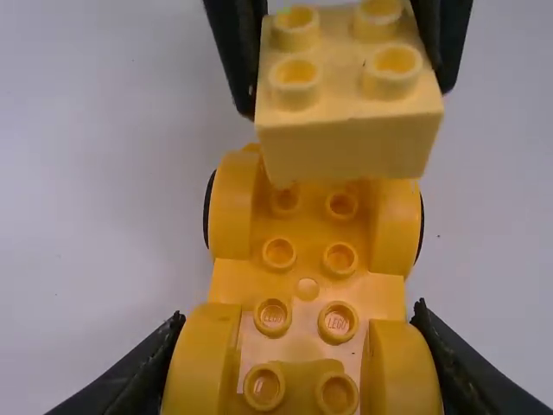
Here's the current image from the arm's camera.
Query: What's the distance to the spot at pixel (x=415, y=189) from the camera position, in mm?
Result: 90 mm from the camera.
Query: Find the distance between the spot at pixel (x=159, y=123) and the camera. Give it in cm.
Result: 14.4 cm.
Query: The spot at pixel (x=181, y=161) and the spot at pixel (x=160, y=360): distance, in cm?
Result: 8.3 cm or so.
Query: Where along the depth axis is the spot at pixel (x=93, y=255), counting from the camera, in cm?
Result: Roughly 11.5 cm from the viewpoint.
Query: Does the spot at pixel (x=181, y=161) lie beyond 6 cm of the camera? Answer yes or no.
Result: yes
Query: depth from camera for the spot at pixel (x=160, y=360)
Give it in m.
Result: 0.072 m from the camera.
